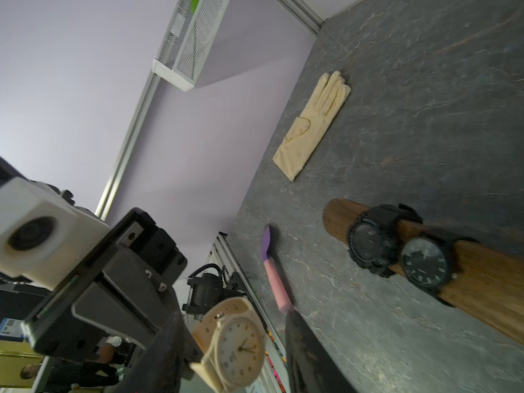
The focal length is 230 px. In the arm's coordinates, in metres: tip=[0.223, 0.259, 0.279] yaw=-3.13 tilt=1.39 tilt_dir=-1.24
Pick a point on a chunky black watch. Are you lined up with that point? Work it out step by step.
Chunky black watch: pixel (373, 240)
Going straight down, the gripper lands at: (498, 377)
Error right in the picture ≈ -0.005 m
Error up in the picture ≈ 0.099 m
Picture right, in the arm's axes = (cos(yaw), sin(yaw)) = (cos(-3.13), sin(-3.13)) = (-1.000, -0.012)
Picture up, in the arm's axes = (-sin(yaw), cos(yaw)) = (0.012, -1.000)
Move = error right × picture right + error up × picture up = -0.005 × (-1.000, -0.012) + 0.099 × (0.012, -1.000) = (0.006, -0.099) m
New position = tip + move = (0.223, 0.259) + (0.006, -0.099) = (0.229, 0.160) m
Distance to move = √(0.006² + (-0.099)²) = 0.099 m
Lined up (within 0.02 m)? 0.099 ≥ 0.02, so no
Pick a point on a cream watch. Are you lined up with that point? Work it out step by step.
Cream watch: pixel (229, 331)
Going straight down, the gripper lands at: (498, 377)
Error right in the picture ≈ -0.025 m
Error up in the picture ≈ 0.005 m
Picture right, in the arm's axes = (cos(yaw), sin(yaw)) = (cos(-3.13), sin(-3.13)) = (-1.000, -0.012)
Picture up, in the arm's axes = (-sin(yaw), cos(yaw)) = (0.012, -1.000)
Move = error right × picture right + error up × picture up = -0.025 × (-1.000, -0.012) + 0.005 × (0.012, -1.000) = (0.025, -0.005) m
New position = tip + move = (0.223, 0.259) + (0.025, -0.005) = (0.248, 0.254) m
Distance to move = √(0.025² + (-0.005)²) = 0.025 m
Lined up (within 0.02 m)? 0.025 ≥ 0.02, so no
